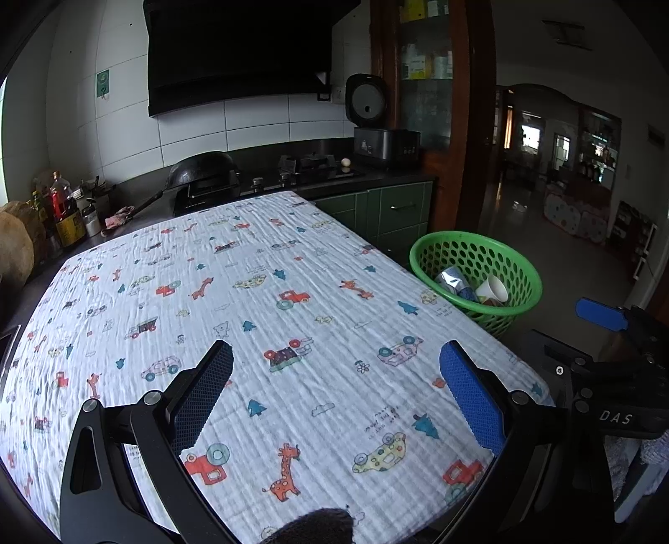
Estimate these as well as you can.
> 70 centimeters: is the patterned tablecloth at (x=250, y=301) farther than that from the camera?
No.
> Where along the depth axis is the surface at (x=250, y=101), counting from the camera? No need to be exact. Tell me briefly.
Roughly 99 centimeters from the viewpoint.
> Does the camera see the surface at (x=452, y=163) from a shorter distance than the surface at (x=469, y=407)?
No.
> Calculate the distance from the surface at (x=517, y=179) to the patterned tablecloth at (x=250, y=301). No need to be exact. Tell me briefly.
About 577 centimeters, straight-line.
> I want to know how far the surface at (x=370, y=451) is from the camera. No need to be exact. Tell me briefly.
I'd estimate 17 centimeters.
